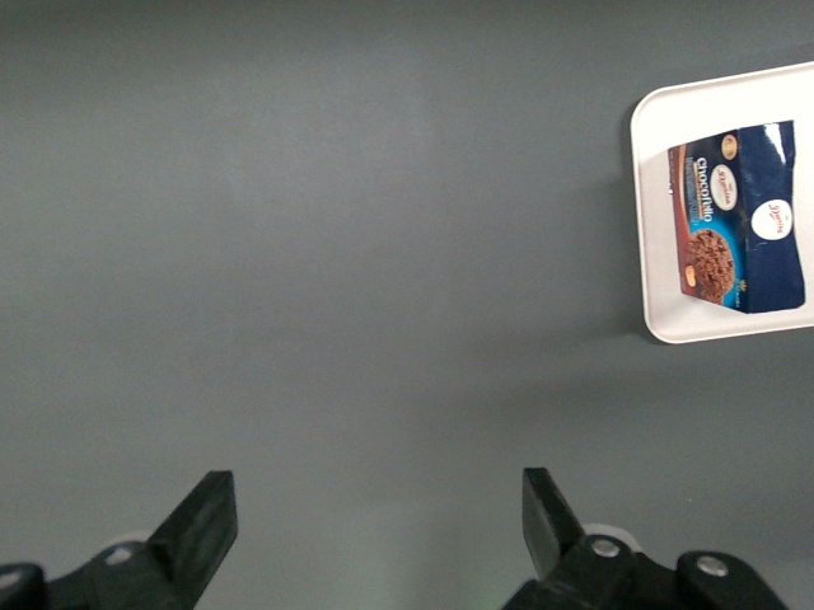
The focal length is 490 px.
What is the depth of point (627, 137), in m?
0.49
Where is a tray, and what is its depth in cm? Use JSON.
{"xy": [684, 113], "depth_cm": 47.6}
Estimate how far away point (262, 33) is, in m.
0.47
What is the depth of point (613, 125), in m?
0.48
